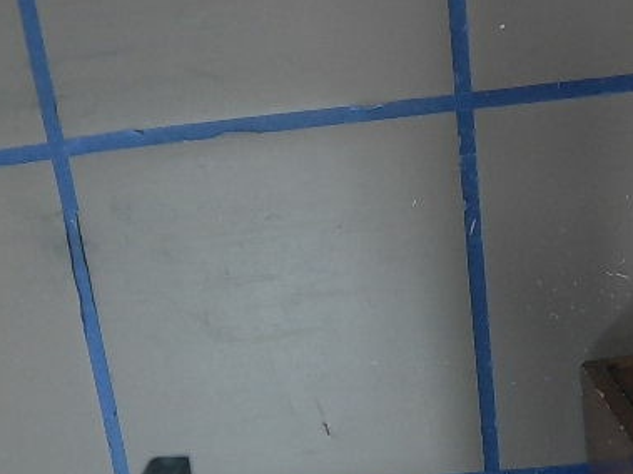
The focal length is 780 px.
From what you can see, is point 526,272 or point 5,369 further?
point 5,369

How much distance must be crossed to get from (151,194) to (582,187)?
25.4 centimetres

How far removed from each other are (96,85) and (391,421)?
26.9 centimetres

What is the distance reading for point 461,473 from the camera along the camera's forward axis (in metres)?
0.488

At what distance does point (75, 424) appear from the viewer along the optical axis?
509mm

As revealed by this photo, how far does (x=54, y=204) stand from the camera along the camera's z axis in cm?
48.1

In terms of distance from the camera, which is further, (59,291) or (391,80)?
(59,291)

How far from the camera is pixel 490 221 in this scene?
1.497 feet

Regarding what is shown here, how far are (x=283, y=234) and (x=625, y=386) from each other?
21.6 centimetres

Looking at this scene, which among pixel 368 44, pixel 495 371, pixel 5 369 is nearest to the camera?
pixel 368 44

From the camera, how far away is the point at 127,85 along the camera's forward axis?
46.3cm

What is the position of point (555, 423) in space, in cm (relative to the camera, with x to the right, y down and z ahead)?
(14.9, 11.7, 47.6)

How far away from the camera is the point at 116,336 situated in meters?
0.494

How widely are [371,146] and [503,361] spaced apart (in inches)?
6.08

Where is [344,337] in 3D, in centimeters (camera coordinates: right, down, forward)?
(1.8, 6.2, 47.9)

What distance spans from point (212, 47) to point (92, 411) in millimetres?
240

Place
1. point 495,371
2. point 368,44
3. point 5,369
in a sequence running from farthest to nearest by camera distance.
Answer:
point 5,369
point 495,371
point 368,44

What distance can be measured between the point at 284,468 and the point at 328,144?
0.686 ft

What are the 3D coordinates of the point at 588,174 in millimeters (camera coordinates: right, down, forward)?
(158, -36, 445)

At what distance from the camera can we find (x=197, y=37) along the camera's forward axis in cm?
45.4

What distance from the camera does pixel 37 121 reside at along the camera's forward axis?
1.550ft

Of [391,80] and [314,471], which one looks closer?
[391,80]

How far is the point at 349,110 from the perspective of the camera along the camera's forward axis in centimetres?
45.3
